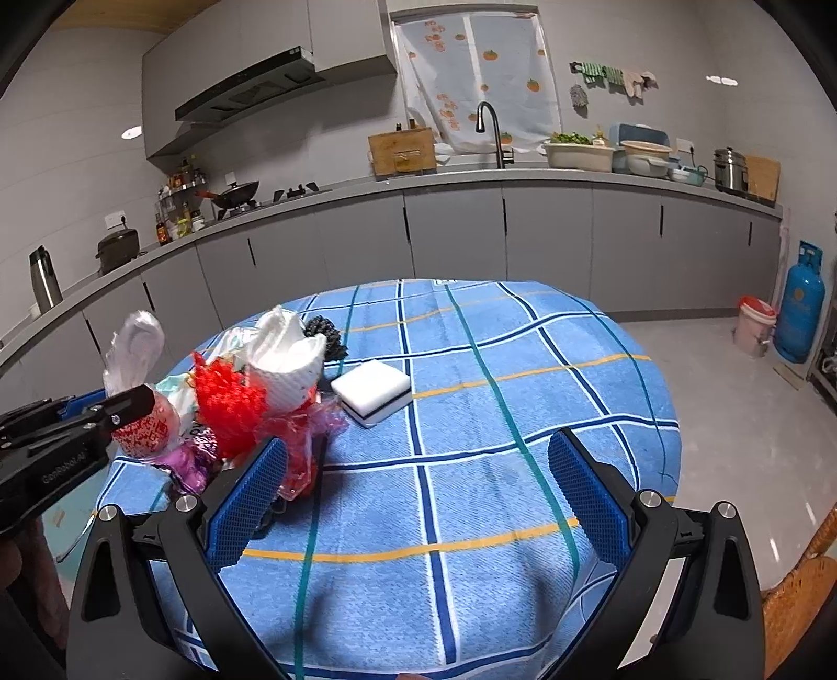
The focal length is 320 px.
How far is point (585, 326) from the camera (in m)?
0.332
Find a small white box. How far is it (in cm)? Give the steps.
Position in the image: (373, 391)
Endpoints: (344, 408), (403, 372)
Size in the image = √((403 − 344)² + (408 − 372)²) = 69 px
Physical size ≈ 6.1 cm
Depth = focal length × physical size ÷ size in the image = 320 × 6.1 ÷ 69 = 28.3 cm
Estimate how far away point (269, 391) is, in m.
0.146
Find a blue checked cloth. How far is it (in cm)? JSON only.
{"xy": [454, 561], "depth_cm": 14.7}
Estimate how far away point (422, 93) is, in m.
1.499
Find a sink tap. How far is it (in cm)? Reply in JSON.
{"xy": [484, 104], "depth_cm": 131.2}
